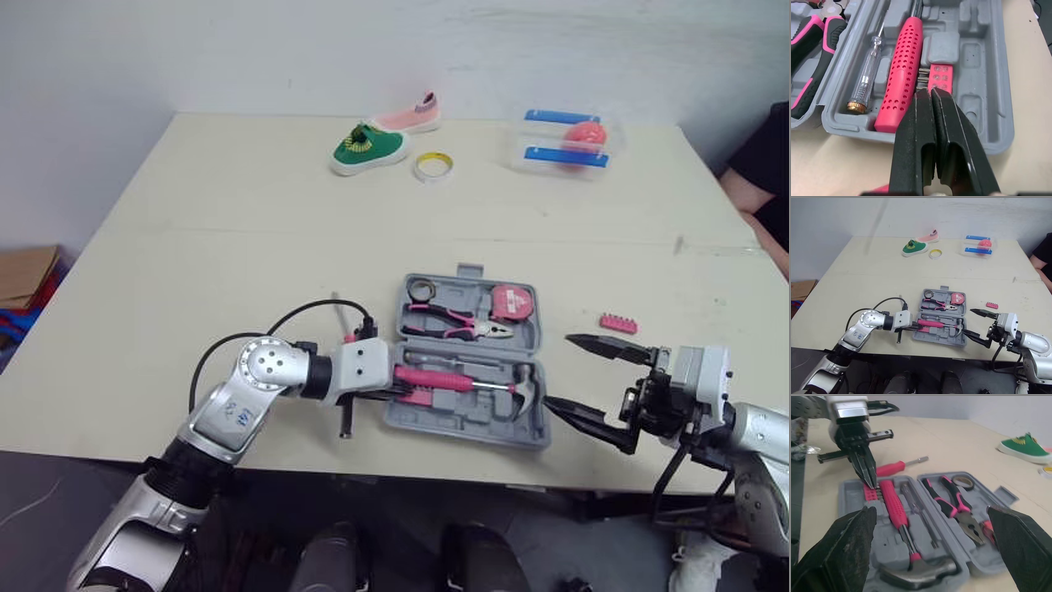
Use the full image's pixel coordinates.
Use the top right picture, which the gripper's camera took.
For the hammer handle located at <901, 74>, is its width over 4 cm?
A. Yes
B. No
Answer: B
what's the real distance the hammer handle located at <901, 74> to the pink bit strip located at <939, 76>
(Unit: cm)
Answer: 2.7 cm.
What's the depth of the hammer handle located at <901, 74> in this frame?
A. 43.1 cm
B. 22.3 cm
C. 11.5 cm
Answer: C
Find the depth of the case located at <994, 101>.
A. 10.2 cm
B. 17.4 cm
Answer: A
